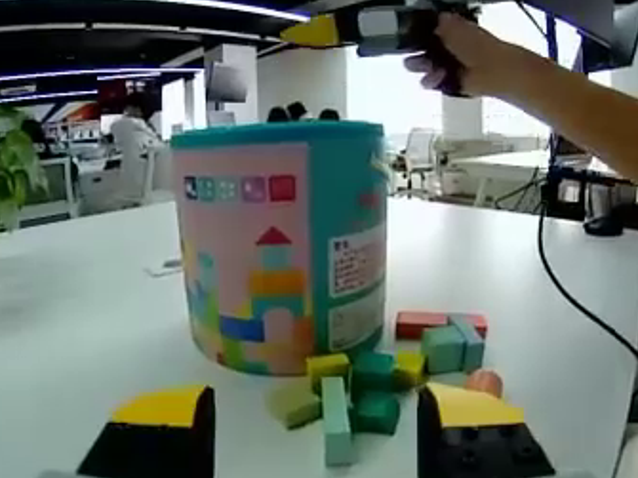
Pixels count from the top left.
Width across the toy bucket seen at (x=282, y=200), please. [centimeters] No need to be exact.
about 17 cm
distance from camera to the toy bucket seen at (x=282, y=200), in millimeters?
about 286 mm
